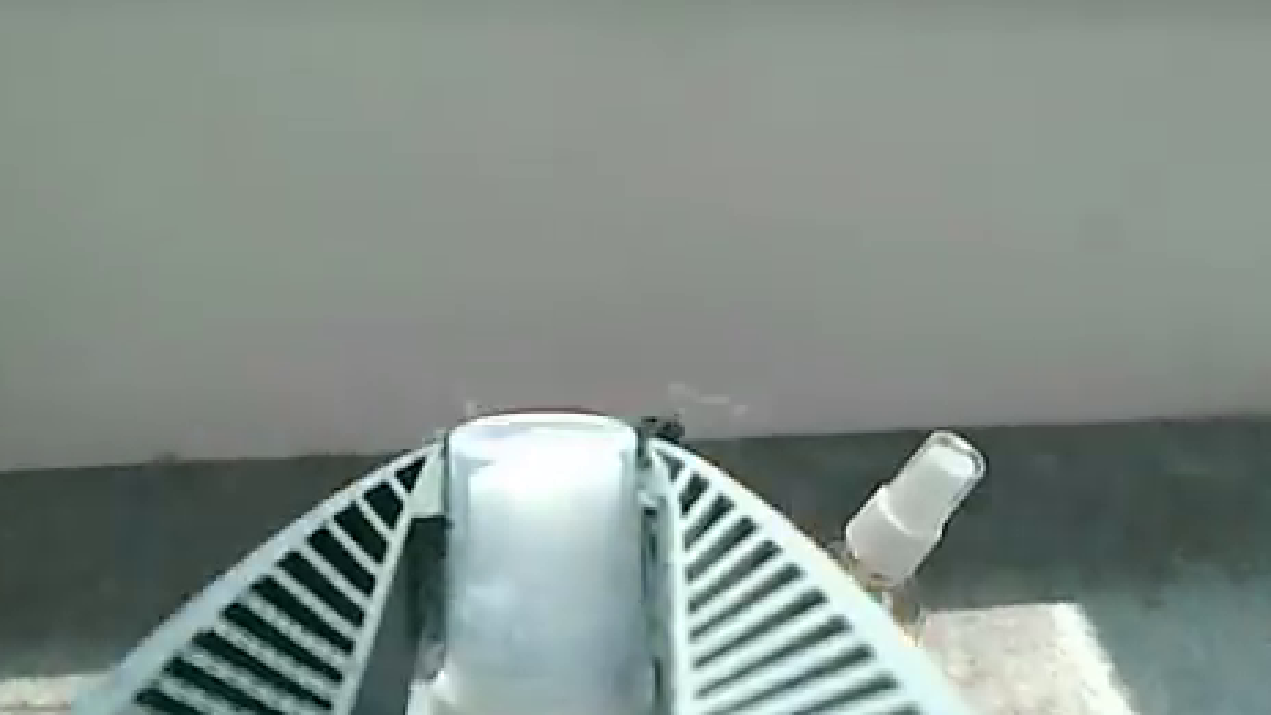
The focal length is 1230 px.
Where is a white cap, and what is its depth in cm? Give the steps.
Position in the image: (897, 530)
Edge pixels: (866, 568), (963, 443)
Size in the image = sqrt((963 - 866)^2 + (568 - 443)^2) = 158 px
True size ≈ 4.6 cm
Distance from the camera = focal length * true size / size in the image = 1230 * 4.6 / 158 = 35.8 cm
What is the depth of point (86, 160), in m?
0.443
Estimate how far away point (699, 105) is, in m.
0.465
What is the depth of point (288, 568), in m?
0.116
